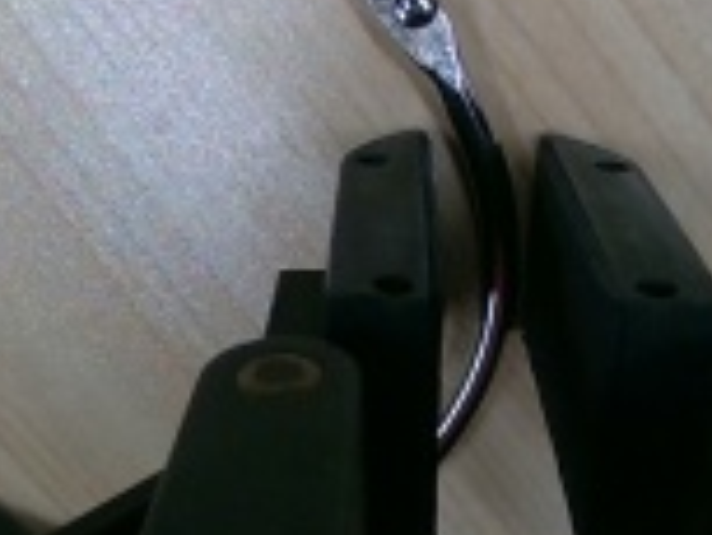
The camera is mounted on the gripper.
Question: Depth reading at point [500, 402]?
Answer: About 118 mm

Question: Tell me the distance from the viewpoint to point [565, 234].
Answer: About 80 mm

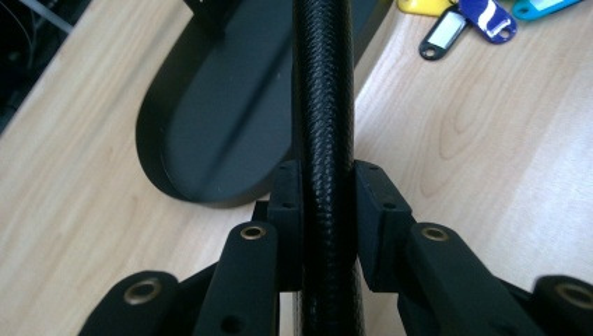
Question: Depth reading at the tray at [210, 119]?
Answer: About 279 mm

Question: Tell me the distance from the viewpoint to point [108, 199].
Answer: About 291 mm

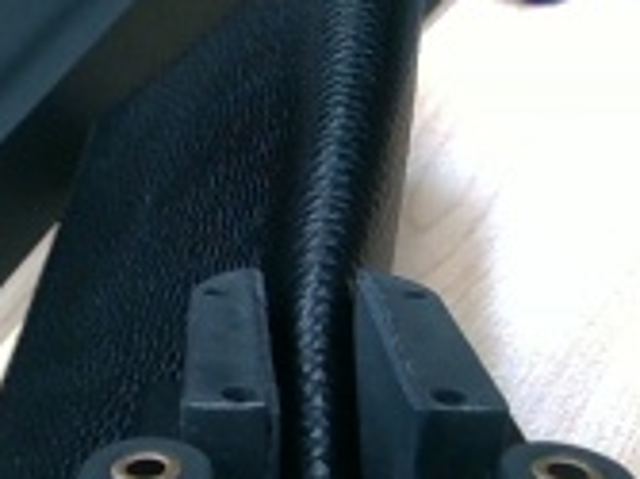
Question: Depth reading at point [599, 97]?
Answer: About 189 mm

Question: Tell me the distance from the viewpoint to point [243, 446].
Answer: About 76 mm

